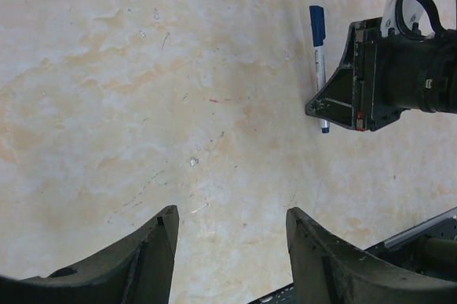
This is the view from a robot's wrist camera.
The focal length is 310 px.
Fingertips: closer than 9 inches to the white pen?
No.
